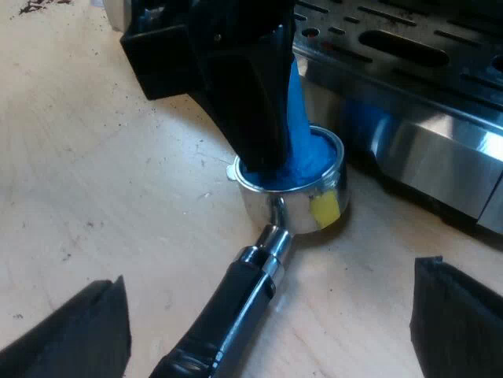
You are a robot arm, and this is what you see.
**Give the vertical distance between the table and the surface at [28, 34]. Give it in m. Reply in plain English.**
Measured up from the table, the surface at [28, 34] is at 0.000 meters.

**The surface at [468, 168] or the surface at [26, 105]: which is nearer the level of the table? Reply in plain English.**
The one that's lower is the surface at [26, 105].

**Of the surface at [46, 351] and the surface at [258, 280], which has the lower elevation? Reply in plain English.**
Of the surface at [46, 351] and the surface at [258, 280], the surface at [258, 280] is lower.

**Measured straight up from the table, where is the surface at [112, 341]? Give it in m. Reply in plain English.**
The surface at [112, 341] is 0.125 meters above the table.

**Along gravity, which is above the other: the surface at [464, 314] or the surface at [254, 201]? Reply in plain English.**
Of the surface at [464, 314] and the surface at [254, 201], the surface at [464, 314] is higher.

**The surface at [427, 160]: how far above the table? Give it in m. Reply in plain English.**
Relative to the table, the height of the surface at [427, 160] is 0.037 meters.

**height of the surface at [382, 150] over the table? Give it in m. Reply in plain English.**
The surface at [382, 150] is 0.029 meters above the table.

